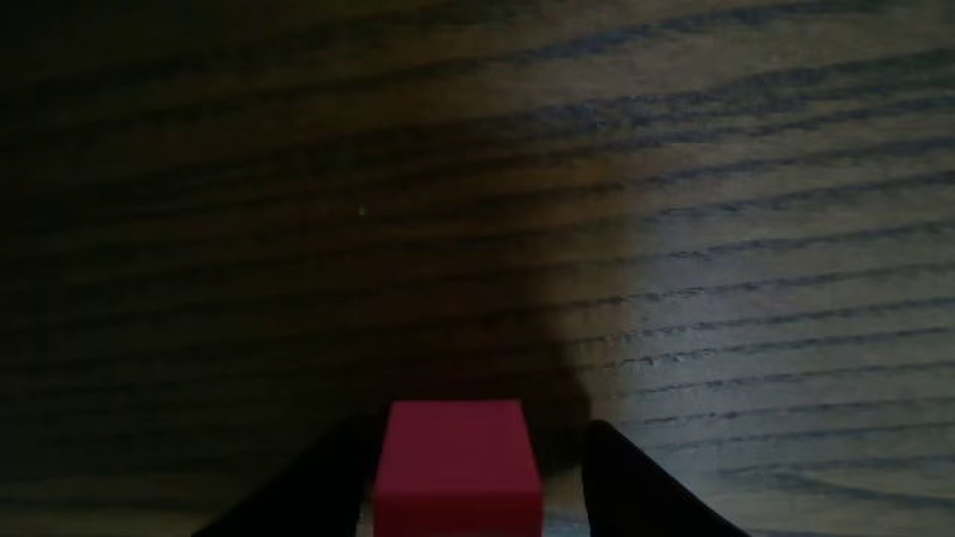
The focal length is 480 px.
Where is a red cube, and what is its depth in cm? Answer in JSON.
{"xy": [458, 479], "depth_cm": 7.5}
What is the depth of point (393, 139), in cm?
8.4
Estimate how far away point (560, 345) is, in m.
0.096
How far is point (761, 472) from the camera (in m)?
0.105
